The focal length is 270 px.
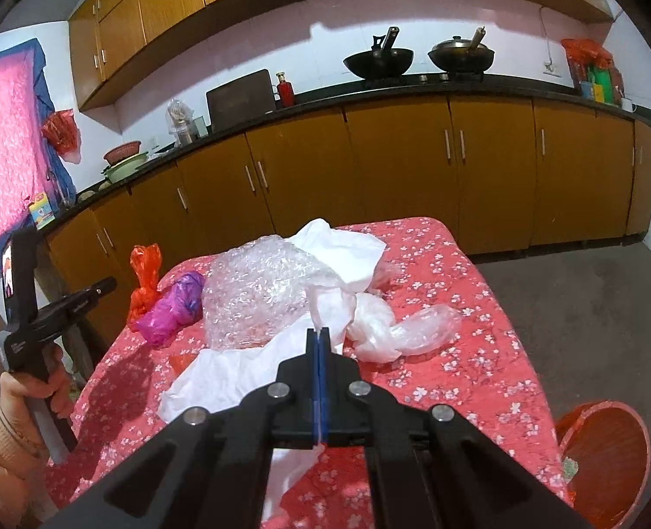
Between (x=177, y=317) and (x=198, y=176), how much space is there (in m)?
0.915

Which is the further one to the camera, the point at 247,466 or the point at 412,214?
the point at 412,214

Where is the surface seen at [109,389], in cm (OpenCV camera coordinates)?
(-28.8, 16.5, 24.0)

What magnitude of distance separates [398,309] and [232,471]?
0.255 meters

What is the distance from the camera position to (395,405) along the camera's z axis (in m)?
0.071

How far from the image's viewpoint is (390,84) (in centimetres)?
95.7

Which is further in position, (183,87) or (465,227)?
(183,87)

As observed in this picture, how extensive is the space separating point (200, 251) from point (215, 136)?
59.1 centimetres

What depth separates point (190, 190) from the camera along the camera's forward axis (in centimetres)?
106.9

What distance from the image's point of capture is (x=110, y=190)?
0.979m

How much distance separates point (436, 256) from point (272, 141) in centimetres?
80.9

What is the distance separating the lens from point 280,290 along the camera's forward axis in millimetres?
216

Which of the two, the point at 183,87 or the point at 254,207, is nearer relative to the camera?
the point at 254,207

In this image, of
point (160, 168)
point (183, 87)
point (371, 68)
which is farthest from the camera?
point (183, 87)

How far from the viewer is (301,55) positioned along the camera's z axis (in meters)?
1.145

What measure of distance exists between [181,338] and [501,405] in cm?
36.8

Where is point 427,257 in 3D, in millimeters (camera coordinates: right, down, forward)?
(140, -11, 348)

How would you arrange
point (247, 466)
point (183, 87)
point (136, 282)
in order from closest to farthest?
point (247, 466)
point (136, 282)
point (183, 87)

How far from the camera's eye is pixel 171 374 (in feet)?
0.843

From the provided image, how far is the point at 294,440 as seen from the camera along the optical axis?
2.59 inches

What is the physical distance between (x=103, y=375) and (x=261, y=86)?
1.522 m

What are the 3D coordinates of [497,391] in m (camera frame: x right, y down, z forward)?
(0.140, 0.101, 0.166)

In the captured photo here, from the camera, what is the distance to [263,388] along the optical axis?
0.261 ft
